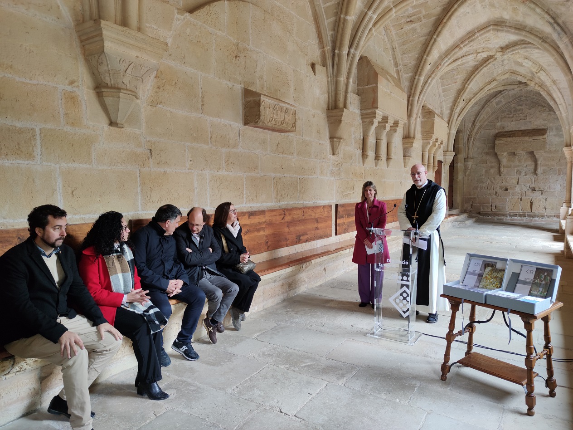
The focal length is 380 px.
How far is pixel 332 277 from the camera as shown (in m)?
5.24

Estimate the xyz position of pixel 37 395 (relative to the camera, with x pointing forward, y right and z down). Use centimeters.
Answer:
(212, -140, 101)

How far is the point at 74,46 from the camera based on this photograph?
255cm

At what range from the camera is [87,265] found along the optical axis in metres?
2.34

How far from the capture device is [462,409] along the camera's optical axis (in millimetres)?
2123

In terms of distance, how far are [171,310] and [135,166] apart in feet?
3.80

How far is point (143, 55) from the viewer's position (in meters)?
2.70

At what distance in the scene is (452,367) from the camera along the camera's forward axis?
2611mm

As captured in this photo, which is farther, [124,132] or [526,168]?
[526,168]

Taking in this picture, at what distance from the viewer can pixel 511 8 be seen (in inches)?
258

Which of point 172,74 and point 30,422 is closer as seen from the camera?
point 30,422

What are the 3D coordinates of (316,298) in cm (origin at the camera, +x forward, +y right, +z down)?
(430, 34, 95)

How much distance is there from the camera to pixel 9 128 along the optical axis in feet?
7.36

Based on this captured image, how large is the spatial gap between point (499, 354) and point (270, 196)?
2.73 meters

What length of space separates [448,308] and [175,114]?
3131mm

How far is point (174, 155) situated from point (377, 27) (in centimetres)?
397

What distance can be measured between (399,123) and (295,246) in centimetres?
357

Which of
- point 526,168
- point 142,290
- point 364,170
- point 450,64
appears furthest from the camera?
point 526,168

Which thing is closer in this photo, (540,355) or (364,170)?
(540,355)

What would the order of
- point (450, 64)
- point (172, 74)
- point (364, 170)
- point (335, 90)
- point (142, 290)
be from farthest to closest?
point (450, 64) > point (364, 170) > point (335, 90) > point (172, 74) > point (142, 290)

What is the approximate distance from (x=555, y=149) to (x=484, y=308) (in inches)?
456

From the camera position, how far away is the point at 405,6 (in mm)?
5633

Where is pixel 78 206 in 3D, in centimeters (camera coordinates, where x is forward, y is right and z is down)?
(261, -143, -6)
